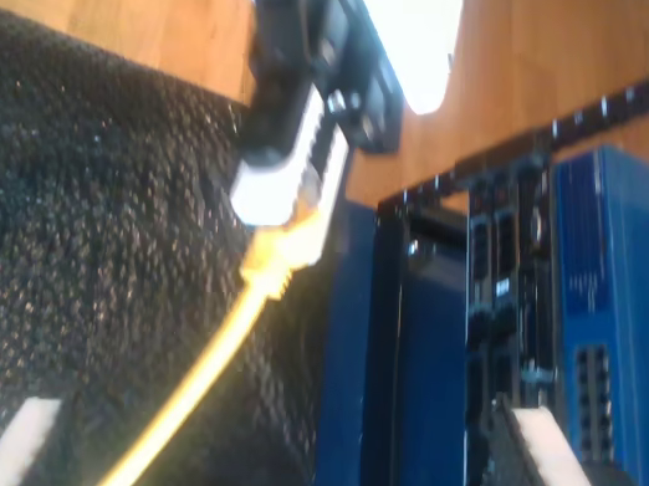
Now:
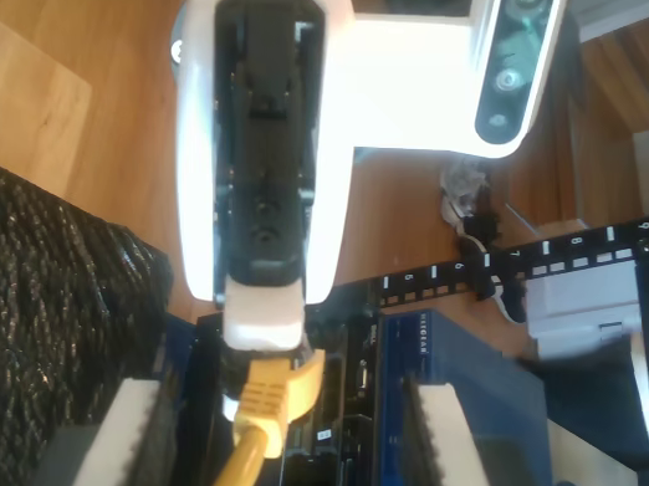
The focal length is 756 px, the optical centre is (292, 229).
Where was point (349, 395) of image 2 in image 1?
[525, 245]
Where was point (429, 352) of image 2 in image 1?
[604, 191]
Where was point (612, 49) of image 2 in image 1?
out of view
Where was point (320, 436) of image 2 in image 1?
[499, 289]
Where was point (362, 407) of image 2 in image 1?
[538, 253]
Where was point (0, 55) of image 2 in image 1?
out of view
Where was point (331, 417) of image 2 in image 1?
[508, 268]
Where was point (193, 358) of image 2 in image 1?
[377, 236]
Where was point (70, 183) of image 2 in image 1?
[241, 87]
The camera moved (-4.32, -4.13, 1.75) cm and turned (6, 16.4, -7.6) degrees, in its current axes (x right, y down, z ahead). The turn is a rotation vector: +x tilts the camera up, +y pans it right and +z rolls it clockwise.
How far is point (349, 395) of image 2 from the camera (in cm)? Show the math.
Match in image 1: (525, 245)
Lens distortion: small
With the camera's turn undone = (525, 245) rotated by (-6, -16.4, 7.6) degrees = (294, 338)
Shift in y = 338 - 395 = -57 px
Pixels from centre = 338 - 229 = 109 px
Depth = (focal length · move down - pixels from centre · move ahead) / shift = (756 · (-4.13) - 109 · 1.75) / (-57) = (-3122.28 - 190.75) / (-57) = -3313.03 / (-57) = 58.1 cm
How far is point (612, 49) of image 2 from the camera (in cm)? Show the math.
Match in image 1: out of view, so can't triangulate
Depth by eye ≈ 371.1 cm
